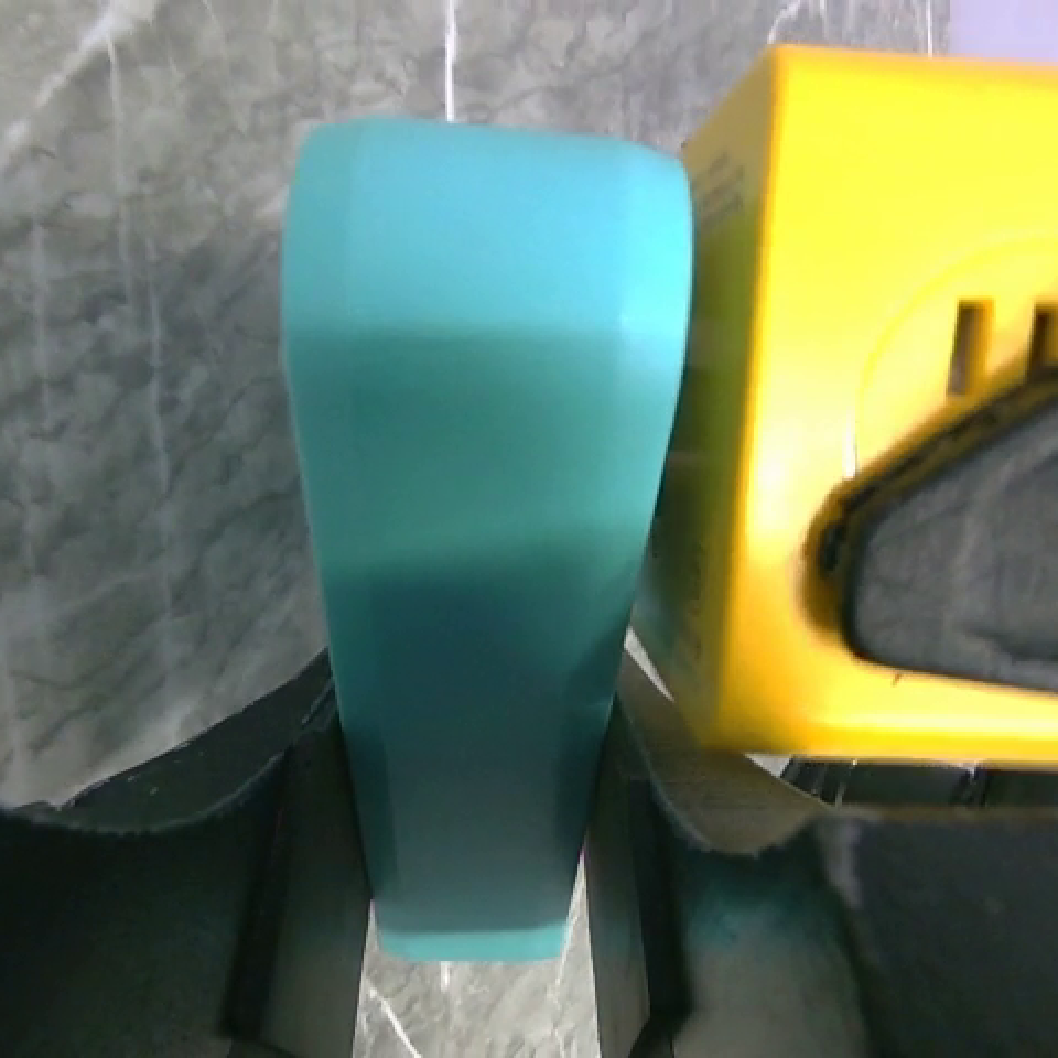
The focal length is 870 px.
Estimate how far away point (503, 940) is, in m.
0.128
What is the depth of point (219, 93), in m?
0.158
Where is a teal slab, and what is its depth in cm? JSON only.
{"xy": [488, 281], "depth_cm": 6.3}
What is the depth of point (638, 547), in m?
0.078
